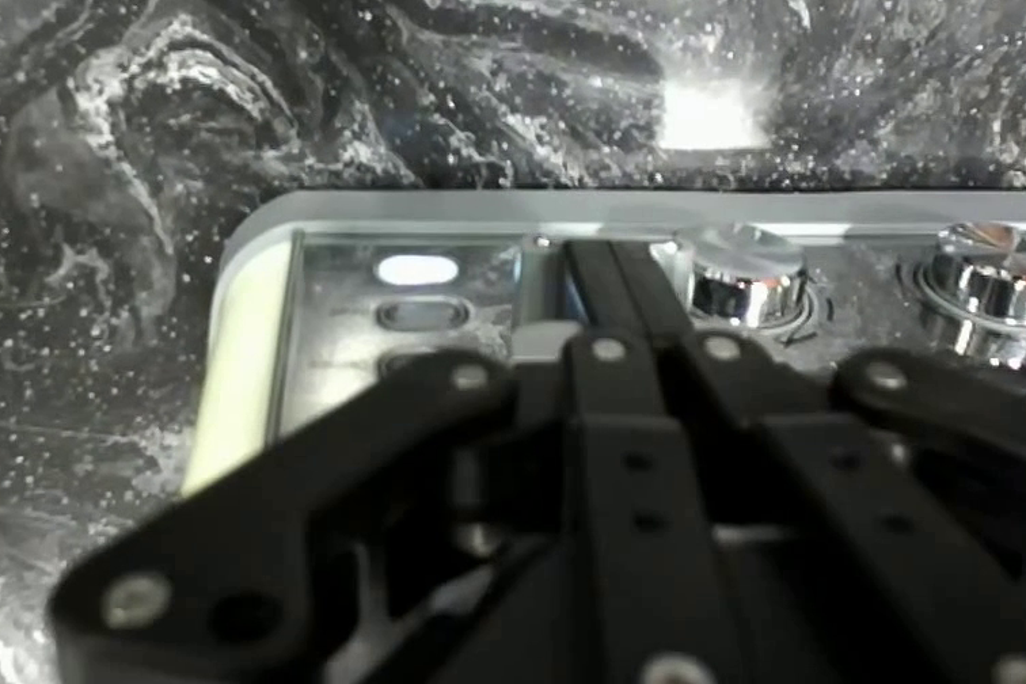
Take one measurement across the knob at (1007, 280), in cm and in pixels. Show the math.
Physical span ≈ 2.2 cm
Edges: (995, 323), (1022, 229)
Span in the image = √((1022 − 995)² + (323 − 229)²) = 98 px
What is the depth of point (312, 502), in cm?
9.7
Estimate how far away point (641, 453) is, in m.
0.10
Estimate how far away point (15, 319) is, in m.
0.26
